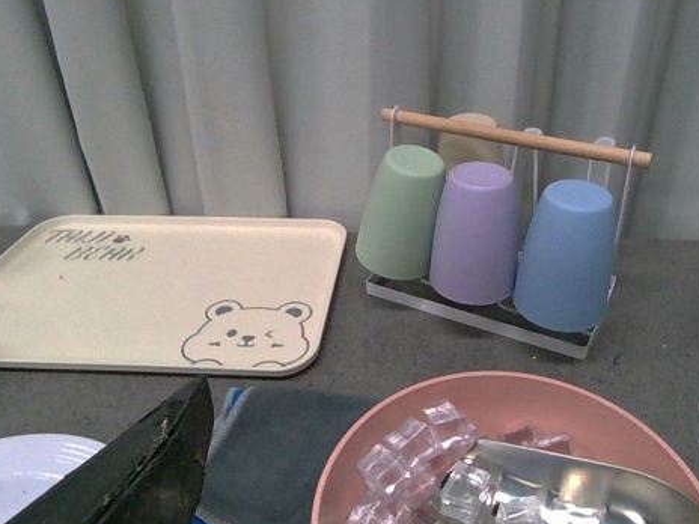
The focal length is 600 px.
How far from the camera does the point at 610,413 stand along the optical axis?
1.139ft

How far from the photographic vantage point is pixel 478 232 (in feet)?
1.57

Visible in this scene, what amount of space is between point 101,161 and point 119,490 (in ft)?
2.30

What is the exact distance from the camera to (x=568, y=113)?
675 mm

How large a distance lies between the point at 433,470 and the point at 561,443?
79mm

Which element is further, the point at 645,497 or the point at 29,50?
the point at 29,50

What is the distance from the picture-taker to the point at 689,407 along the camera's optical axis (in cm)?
46.6

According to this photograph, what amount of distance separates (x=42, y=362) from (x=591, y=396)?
0.46 meters

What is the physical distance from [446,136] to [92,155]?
0.41 meters

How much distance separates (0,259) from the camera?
2.290 ft

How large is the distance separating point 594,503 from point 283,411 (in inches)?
9.51

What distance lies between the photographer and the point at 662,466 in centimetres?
31.7

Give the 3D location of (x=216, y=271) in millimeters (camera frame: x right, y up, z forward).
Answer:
(-144, -11, 670)

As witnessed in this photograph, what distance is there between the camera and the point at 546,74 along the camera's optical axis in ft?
2.15

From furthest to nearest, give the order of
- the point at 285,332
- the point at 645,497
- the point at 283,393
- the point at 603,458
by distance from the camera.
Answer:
the point at 285,332 > the point at 283,393 > the point at 603,458 > the point at 645,497

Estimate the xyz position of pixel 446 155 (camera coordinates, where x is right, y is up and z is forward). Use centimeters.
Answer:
(9.8, 10.7, 59.8)

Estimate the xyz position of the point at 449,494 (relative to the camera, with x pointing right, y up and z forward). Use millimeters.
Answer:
(55, -126, 322)

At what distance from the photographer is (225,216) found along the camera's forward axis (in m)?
0.75

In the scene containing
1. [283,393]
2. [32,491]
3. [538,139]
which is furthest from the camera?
[538,139]

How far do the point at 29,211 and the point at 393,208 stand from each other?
517mm

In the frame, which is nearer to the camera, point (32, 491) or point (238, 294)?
point (32, 491)

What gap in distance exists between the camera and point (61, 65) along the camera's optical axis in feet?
2.13

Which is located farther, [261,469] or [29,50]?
[29,50]
